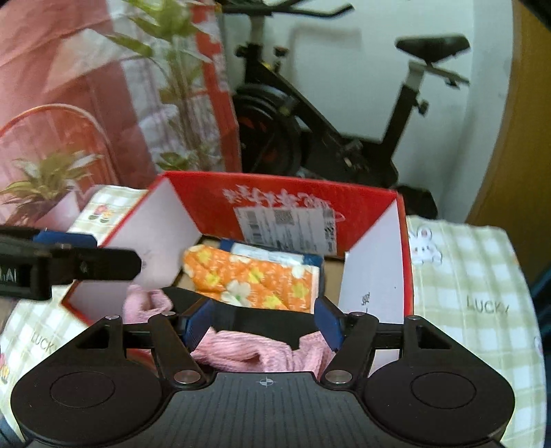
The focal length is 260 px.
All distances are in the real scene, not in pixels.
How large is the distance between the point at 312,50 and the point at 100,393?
126.8 centimetres

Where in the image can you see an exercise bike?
(327, 131)

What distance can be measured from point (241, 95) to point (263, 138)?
0.686ft

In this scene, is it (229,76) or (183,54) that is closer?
(183,54)

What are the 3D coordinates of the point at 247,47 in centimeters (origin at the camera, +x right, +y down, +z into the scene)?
(-6.5, -74.7, 78.3)

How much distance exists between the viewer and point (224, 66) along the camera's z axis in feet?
2.544

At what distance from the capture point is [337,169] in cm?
100.3

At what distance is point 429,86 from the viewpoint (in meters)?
0.743

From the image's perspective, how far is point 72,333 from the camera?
0.998 ft

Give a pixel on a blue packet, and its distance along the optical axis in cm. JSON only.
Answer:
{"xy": [268, 251], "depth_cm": 31.2}

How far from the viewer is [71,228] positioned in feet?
1.624

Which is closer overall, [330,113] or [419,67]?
[419,67]

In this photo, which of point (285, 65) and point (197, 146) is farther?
point (285, 65)

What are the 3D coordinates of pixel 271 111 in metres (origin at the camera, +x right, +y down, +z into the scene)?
(0.030, -0.511, 0.924)

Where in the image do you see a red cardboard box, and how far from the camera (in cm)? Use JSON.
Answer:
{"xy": [282, 193], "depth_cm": 29.8}

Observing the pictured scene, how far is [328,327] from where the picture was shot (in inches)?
4.02

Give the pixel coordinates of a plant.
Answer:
[44, 179]

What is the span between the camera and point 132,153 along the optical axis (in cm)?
64.6

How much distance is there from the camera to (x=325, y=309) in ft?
0.358

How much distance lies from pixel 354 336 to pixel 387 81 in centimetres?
114.6

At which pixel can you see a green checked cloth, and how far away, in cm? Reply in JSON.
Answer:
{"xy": [465, 275], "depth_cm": 30.4}

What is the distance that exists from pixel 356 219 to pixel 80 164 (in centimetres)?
64.1

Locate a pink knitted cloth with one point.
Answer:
(248,348)
